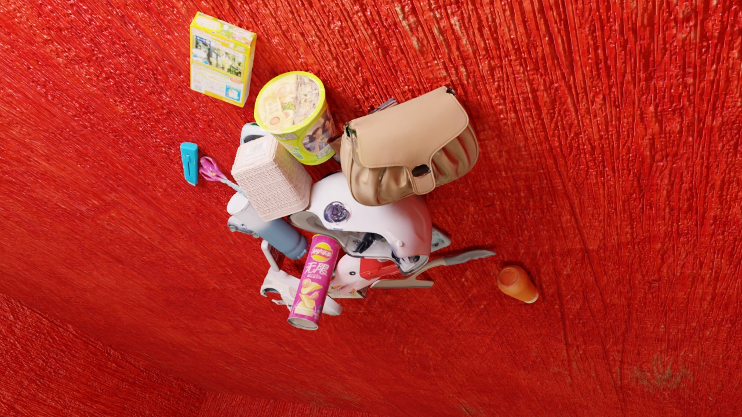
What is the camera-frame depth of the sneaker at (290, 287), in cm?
138.3
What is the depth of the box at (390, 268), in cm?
114.4
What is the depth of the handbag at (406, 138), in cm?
77.6
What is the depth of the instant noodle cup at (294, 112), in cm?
82.6
